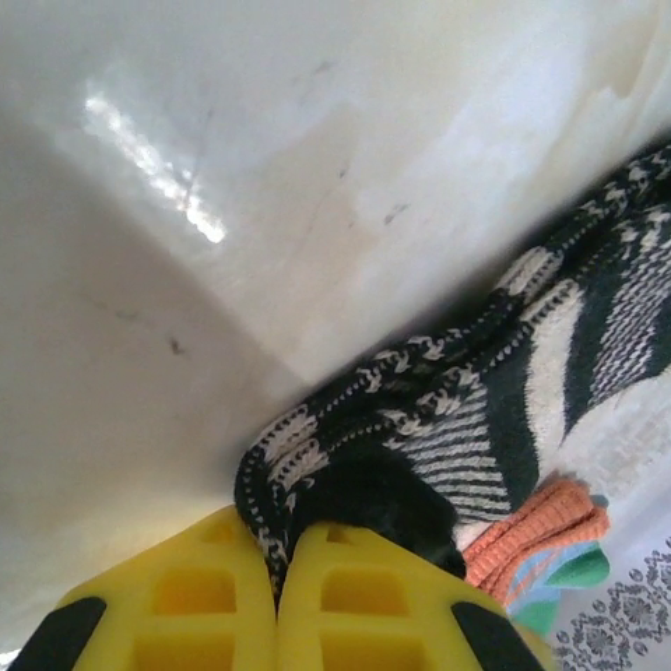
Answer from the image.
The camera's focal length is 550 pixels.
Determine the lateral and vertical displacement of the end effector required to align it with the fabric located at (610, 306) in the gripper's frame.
Right by 2.2 in, up by 1.4 in.
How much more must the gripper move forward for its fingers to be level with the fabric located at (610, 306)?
0.7 in.
